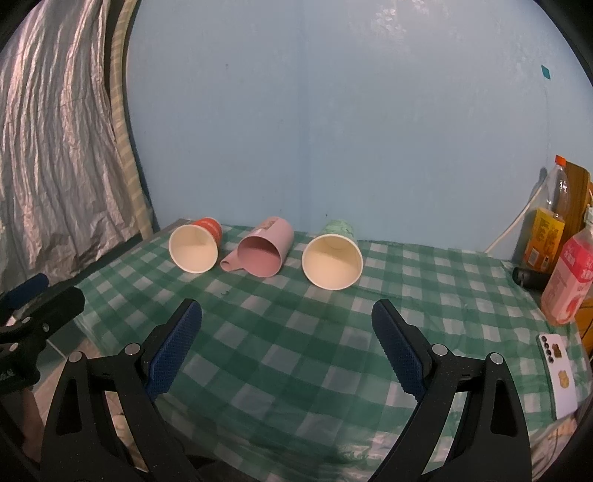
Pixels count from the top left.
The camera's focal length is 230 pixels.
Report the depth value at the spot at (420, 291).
30.7cm.
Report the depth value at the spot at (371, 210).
43.2cm.
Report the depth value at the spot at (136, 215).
55.8cm.
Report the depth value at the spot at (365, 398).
17.4cm.
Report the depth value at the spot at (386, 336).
9.1cm.
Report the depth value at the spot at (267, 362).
22.0cm.
